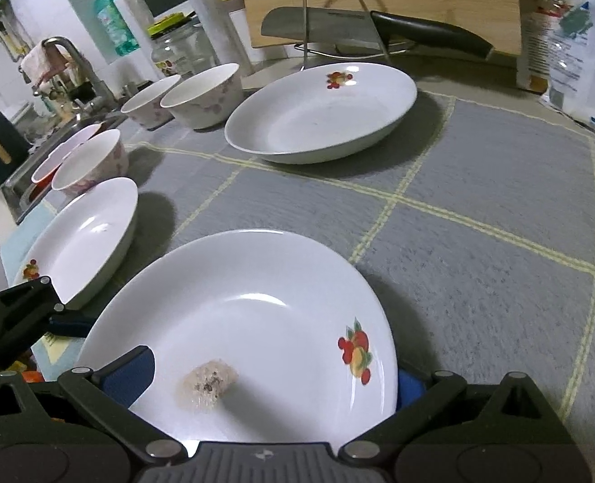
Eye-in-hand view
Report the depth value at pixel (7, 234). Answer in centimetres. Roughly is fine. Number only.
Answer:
48
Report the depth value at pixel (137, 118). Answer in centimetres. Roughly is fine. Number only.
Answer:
44
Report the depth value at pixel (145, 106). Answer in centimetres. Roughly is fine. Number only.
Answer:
43
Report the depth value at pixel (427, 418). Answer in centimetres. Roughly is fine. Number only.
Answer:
7
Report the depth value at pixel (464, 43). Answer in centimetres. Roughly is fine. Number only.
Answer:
25
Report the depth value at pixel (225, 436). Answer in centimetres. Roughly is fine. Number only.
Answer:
14
